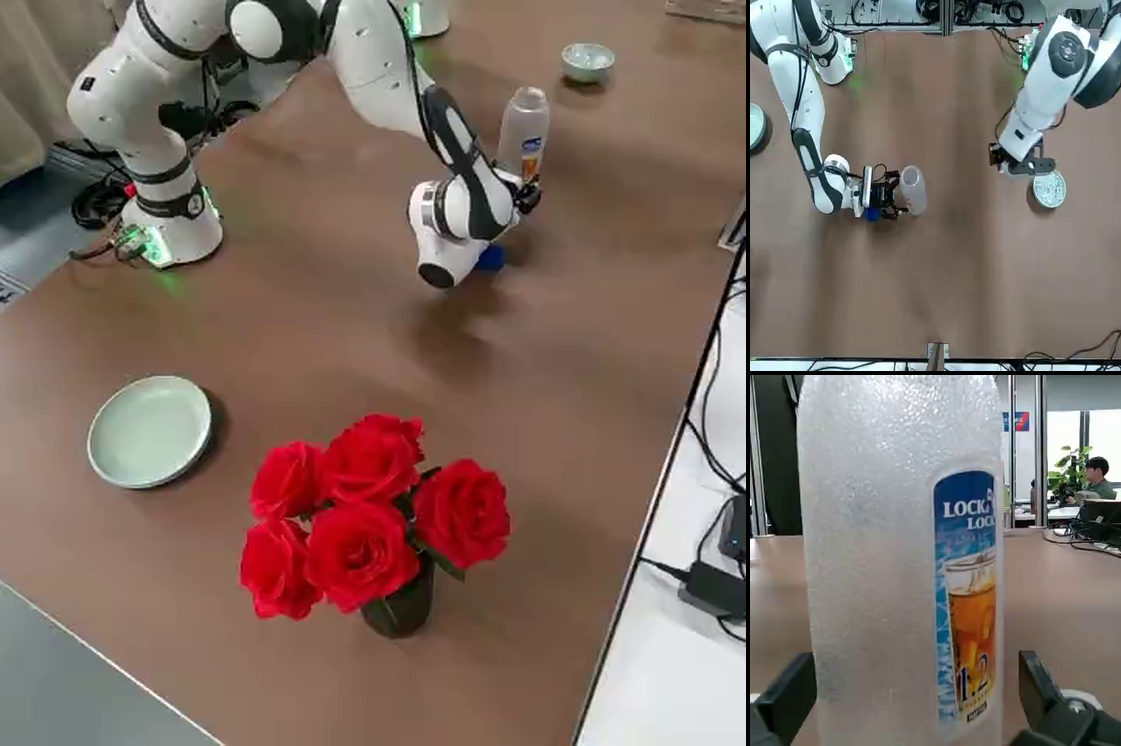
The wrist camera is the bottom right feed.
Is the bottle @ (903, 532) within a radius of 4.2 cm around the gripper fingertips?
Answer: No.
